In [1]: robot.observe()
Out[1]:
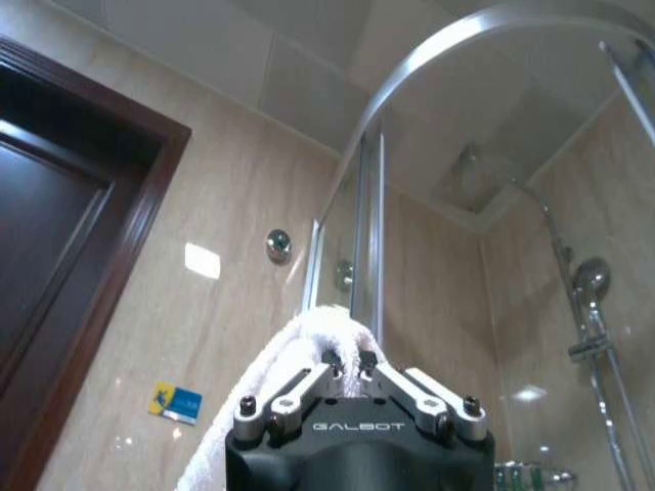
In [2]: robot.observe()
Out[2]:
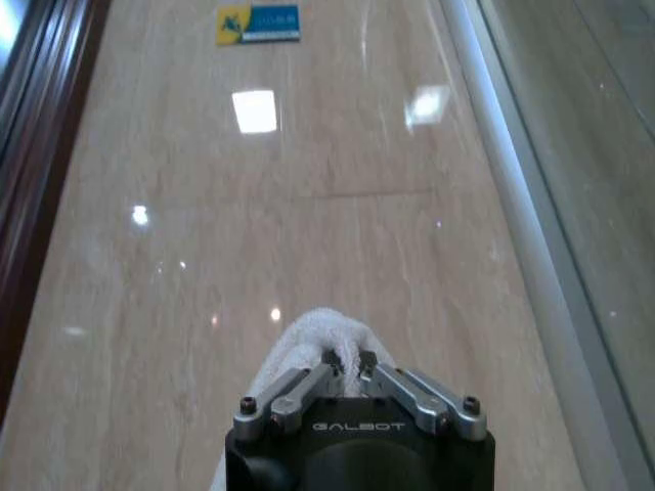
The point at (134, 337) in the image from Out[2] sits 12 inches from the camera.
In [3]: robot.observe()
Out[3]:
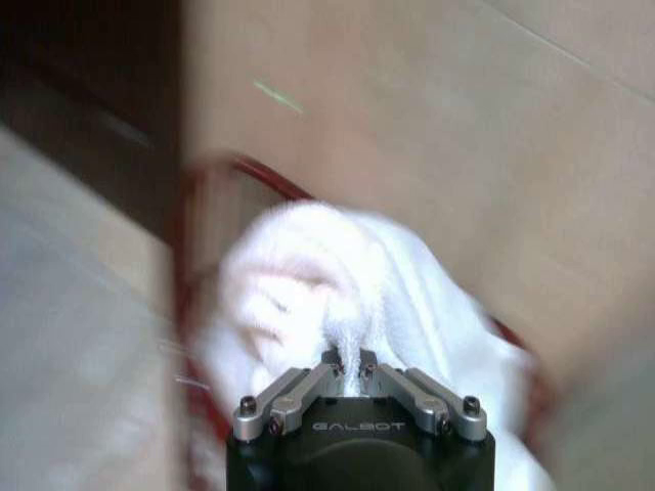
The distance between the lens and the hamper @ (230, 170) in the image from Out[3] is 15 inches.
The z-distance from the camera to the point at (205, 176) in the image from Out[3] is 15 inches.
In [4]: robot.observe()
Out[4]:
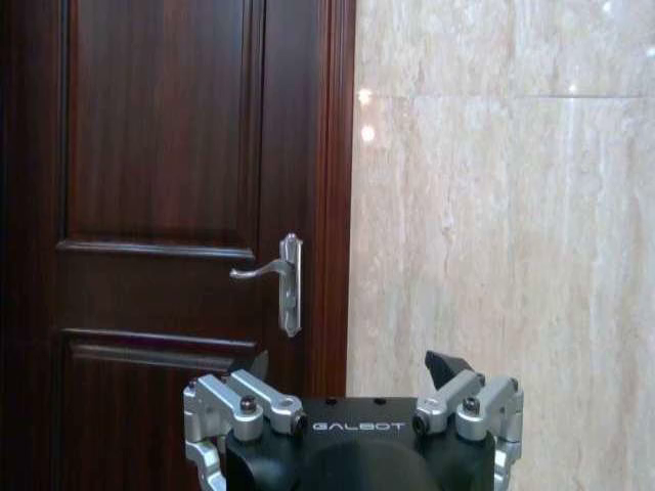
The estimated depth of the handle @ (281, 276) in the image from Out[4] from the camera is 24 inches.
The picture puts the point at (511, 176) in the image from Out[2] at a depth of 15 inches.
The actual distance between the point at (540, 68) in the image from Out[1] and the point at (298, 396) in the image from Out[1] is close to 54 inches.
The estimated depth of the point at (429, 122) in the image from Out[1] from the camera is 54 inches.
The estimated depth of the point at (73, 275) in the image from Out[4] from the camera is 27 inches.
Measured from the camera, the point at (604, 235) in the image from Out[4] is 19 inches away.
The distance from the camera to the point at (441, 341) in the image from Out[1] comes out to 53 inches.
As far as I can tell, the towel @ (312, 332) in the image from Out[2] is 8 inches from the camera.
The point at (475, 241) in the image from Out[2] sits 15 inches from the camera.
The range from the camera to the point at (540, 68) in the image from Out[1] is 46 inches.
